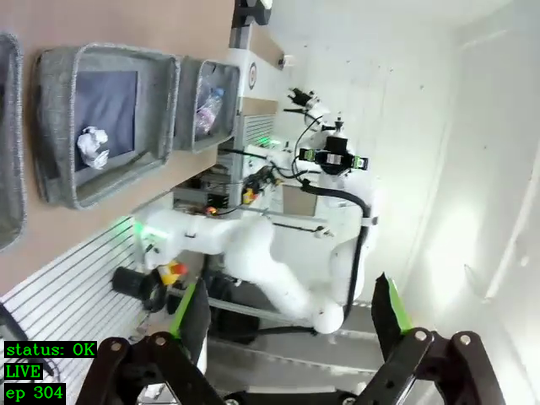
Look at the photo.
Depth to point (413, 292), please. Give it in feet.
10.8
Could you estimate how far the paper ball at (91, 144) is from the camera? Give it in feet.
1.3
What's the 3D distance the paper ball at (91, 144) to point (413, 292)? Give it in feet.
12.0
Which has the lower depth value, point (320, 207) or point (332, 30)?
point (332, 30)
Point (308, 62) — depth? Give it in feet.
10.4
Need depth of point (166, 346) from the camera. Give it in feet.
0.3
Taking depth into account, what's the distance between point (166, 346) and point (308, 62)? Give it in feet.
11.6
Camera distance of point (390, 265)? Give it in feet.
12.3
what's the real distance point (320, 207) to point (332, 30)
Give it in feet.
6.8
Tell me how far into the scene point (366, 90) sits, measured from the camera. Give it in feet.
10.3
